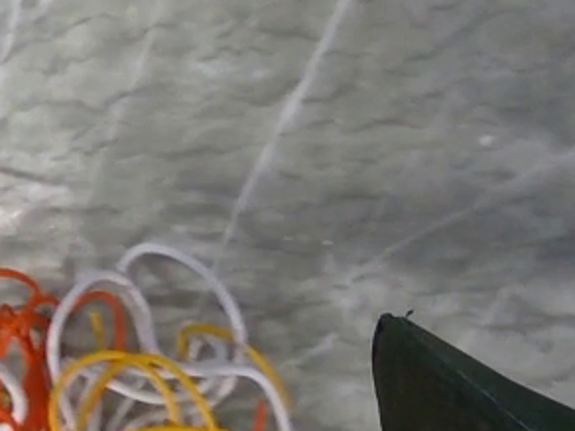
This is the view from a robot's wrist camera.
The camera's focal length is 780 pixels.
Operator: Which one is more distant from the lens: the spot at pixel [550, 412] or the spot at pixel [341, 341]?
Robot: The spot at pixel [341, 341]
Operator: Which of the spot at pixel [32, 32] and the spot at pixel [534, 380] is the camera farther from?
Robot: The spot at pixel [534, 380]
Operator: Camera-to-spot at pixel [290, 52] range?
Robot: Roughly 7.8 in
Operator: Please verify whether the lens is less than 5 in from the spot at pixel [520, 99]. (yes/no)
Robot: No
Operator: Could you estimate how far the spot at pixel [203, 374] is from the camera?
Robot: Roughly 8.1 in
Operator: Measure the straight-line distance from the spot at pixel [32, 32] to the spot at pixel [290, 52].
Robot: Roughly 2.6 in
